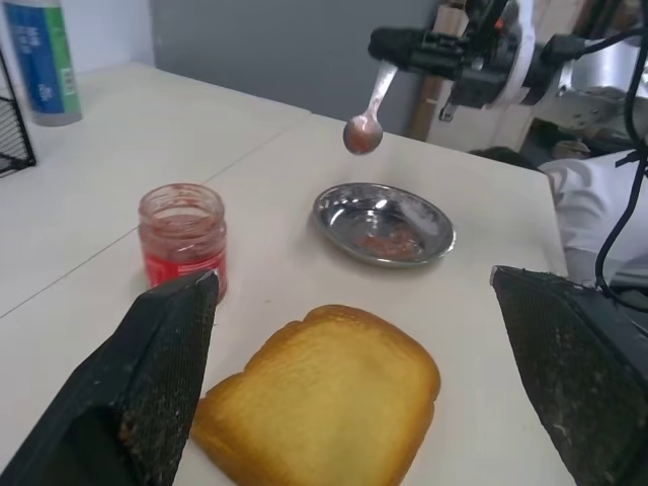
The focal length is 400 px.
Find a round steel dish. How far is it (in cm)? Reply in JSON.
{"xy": [383, 225], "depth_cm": 40.5}
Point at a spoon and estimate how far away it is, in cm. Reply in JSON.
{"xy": [362, 131], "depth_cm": 28.5}
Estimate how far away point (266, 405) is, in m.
0.209
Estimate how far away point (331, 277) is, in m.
0.336
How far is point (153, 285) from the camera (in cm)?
26.5
